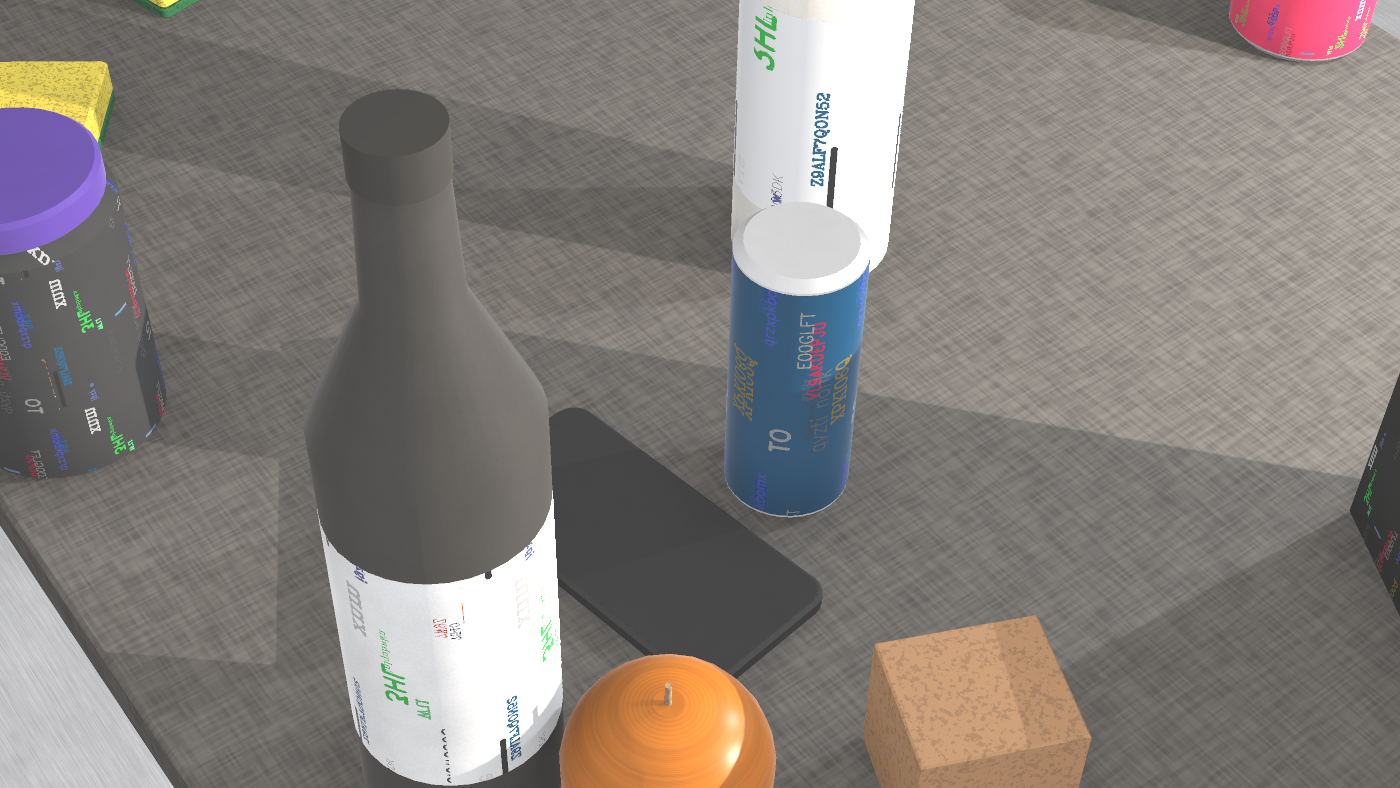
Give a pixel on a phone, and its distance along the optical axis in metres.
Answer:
[665, 554], 0.834 metres

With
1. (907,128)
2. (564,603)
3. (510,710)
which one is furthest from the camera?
(907,128)

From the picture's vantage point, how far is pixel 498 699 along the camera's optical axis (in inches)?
27.14

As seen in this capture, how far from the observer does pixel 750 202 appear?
94.4 cm

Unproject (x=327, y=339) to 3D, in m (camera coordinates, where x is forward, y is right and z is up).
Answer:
(0.931, -0.169, 0.025)

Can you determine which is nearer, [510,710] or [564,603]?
[510,710]

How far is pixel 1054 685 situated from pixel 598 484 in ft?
0.735

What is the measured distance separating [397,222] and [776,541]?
1.073 feet

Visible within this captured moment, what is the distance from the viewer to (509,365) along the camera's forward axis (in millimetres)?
621

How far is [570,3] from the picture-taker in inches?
44.17

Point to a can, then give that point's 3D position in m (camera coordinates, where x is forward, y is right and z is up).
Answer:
[794,356], at (0.789, 0.036, 0.014)

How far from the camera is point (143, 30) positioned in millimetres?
1097

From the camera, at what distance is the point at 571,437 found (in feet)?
2.885

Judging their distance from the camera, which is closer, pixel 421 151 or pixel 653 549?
pixel 421 151

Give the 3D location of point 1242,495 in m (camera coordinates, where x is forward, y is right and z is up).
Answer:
(0.874, 0.231, -0.043)

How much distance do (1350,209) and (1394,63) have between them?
0.434 ft

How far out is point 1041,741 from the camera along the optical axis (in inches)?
28.00

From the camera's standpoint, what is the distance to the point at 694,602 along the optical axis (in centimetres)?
81.7

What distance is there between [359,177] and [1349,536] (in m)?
0.488
